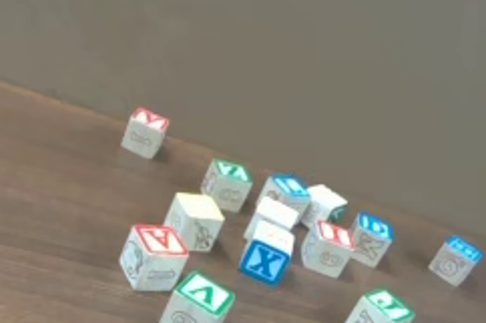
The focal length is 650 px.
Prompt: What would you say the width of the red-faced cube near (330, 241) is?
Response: That'd be about 3.8 centimeters.

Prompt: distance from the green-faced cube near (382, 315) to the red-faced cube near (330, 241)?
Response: Just about 8.0 centimeters.

